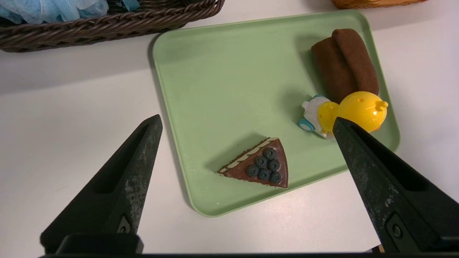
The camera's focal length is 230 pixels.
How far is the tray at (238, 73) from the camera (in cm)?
36.5
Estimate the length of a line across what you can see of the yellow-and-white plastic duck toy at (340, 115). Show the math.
True size ≈ 11.5 cm
Opposite edges: (301, 119), (386, 112)
Size in the image = √((386 - 301)² + (119 - 112)²) = 85 px
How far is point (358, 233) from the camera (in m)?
0.38
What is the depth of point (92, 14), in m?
0.25
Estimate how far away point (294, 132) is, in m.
0.37
